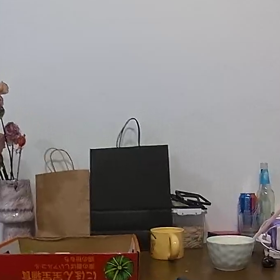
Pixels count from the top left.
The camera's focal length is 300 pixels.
**How far is the white bowl at (x=230, y=252) located from the shallow red cardboard box at (x=62, y=264)?**
37.0 centimeters

**Need the closer of the white bowl at (x=230, y=252) and the shallow red cardboard box at (x=62, y=264) to the camera.**
the shallow red cardboard box

**Find the distance between the yellow mug at (x=166, y=242) and the spot at (x=221, y=132).**
46.9 centimeters

**How far from the spot at (x=89, y=15) is the spot at (x=147, y=239)?**
87.8 centimeters

**Guess how far the spot at (x=147, y=239) is from the lens.**
90.9 centimeters

